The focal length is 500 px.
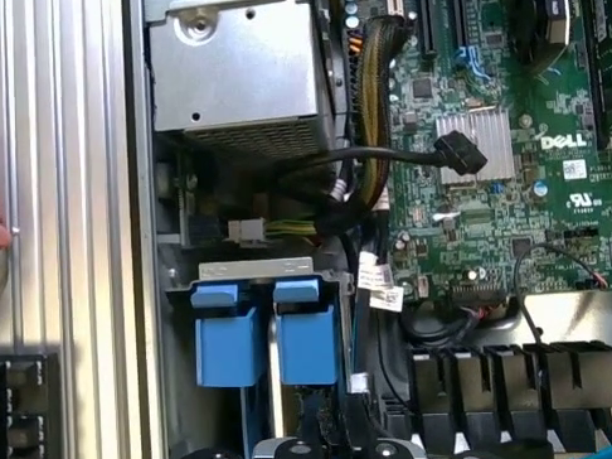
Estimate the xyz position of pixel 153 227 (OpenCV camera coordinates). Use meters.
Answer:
(-0.058, -0.001, 0.185)

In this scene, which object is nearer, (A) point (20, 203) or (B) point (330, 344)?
(B) point (330, 344)

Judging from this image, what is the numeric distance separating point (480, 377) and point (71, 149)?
12.73 inches

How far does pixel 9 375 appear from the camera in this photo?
13.07 inches

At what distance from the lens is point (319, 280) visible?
0.619 ft

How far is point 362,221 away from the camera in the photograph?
0.280m

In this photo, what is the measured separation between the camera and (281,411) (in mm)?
191

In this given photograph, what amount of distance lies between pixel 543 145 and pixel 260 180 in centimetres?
17.9

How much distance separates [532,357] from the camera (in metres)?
0.238

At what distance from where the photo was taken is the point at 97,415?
1.177ft

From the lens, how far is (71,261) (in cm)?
36.7

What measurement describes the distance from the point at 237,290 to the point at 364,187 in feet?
0.304

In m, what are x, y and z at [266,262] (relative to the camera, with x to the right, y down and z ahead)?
(-0.015, 0.013, 0.190)

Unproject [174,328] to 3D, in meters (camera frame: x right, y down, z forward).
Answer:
(-0.051, 0.039, 0.192)

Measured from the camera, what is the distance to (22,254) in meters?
0.372

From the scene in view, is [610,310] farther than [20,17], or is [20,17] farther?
[20,17]

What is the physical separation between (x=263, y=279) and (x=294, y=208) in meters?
0.136

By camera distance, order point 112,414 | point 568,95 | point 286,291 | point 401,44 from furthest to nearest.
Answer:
point 112,414 → point 568,95 → point 401,44 → point 286,291

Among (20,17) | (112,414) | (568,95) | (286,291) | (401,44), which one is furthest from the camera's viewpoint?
(20,17)

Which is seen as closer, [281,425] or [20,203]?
[281,425]

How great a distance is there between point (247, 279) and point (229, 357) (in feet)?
0.100

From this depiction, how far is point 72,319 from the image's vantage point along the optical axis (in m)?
0.365

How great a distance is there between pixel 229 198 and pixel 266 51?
87 mm
